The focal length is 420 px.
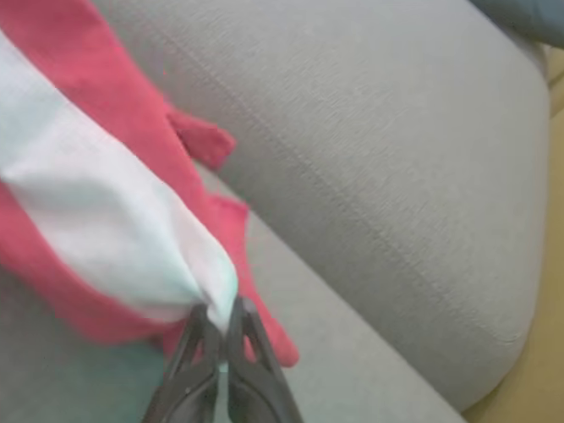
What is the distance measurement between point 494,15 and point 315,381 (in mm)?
1372

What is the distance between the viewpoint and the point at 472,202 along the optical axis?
1.440 feet

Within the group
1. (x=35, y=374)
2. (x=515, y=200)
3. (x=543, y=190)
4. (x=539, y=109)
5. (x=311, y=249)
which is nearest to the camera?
(x=35, y=374)

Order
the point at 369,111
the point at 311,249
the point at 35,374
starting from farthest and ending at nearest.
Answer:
the point at 369,111 > the point at 311,249 > the point at 35,374

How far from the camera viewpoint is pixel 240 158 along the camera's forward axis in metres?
0.361

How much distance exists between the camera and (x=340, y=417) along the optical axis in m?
0.165

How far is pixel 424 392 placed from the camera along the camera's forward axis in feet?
0.746

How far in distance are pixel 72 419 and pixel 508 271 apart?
412 mm

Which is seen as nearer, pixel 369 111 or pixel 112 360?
pixel 112 360

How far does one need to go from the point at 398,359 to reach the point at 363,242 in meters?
0.139

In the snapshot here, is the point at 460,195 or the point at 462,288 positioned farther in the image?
the point at 460,195

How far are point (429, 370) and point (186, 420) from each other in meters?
0.355

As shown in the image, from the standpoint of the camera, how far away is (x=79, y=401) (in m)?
0.109

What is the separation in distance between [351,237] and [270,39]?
0.199m

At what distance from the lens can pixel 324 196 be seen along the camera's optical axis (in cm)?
36.4

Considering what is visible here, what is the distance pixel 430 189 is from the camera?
40.4cm

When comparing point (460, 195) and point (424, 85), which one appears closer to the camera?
point (460, 195)

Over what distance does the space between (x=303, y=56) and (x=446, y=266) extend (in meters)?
0.230

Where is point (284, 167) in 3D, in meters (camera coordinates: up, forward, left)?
(0.036, 0.365, -0.001)

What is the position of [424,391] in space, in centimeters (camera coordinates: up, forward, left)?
(-9.9, 23.0, -7.9)

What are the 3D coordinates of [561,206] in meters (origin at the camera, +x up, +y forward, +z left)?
(0.003, 0.662, -0.398)

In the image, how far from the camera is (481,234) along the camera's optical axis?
418 millimetres

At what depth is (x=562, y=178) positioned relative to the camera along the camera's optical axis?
2.492 ft
